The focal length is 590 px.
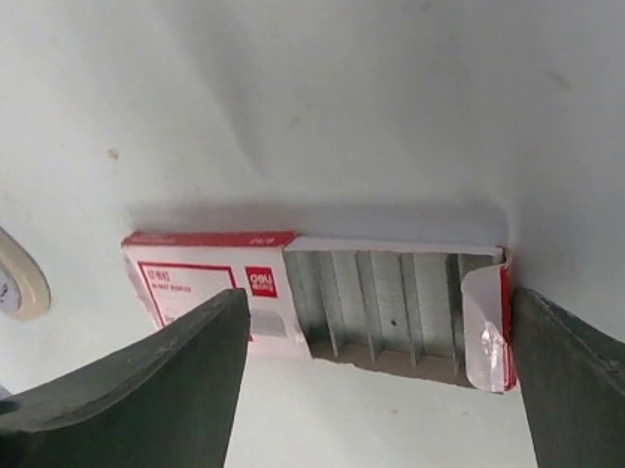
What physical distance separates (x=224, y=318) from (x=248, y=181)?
2.22 inches

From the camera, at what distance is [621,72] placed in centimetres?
11.2

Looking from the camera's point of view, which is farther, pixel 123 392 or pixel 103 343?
pixel 103 343

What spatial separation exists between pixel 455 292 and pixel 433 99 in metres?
0.051

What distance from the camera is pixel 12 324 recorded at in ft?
0.953

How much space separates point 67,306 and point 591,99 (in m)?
0.223

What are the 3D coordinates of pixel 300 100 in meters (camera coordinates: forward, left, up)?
(0.155, 0.003, 0.036)

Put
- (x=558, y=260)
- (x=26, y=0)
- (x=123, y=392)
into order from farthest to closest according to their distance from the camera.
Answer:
(x=26, y=0) → (x=558, y=260) → (x=123, y=392)

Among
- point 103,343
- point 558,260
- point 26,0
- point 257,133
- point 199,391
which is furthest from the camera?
point 103,343

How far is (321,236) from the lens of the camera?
0.559 ft

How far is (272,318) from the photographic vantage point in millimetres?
184

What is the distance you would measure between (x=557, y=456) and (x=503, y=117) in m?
0.073

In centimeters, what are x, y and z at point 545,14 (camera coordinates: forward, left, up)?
(11.5, -4.8, 4.6)

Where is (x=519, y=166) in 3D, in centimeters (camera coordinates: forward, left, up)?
(13.1, -4.8, 1.6)

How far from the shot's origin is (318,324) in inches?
7.11

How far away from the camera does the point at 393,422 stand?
0.189 metres

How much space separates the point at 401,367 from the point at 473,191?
2.32 inches

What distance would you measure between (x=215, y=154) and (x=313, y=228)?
0.122 feet

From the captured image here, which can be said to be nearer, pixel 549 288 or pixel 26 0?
pixel 549 288

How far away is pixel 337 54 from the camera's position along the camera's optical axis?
0.143 m

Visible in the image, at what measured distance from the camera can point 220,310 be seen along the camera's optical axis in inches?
5.06

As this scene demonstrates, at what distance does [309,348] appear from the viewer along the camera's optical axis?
0.182 meters

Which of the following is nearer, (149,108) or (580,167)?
(580,167)
